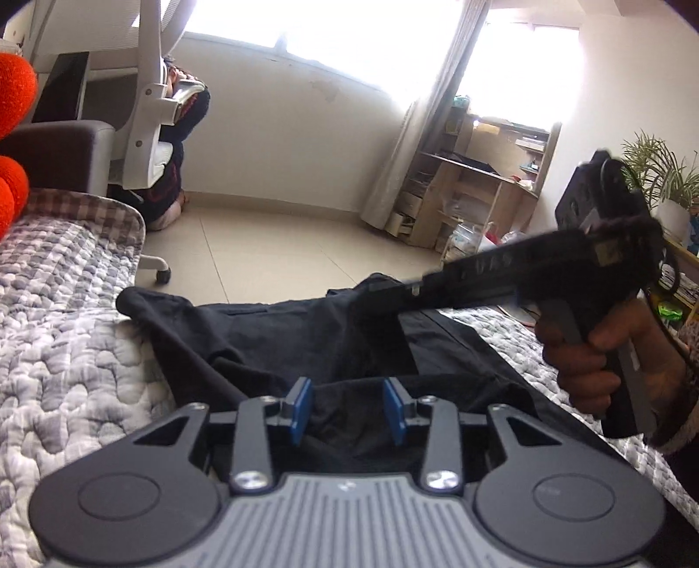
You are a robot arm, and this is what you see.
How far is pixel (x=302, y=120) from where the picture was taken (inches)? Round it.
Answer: 70
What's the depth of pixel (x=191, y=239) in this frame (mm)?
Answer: 1297
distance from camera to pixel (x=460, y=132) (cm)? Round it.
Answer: 216
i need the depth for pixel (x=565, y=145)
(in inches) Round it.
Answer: 57
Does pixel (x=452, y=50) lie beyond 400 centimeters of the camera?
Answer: No.
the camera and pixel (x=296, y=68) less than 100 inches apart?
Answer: Yes.
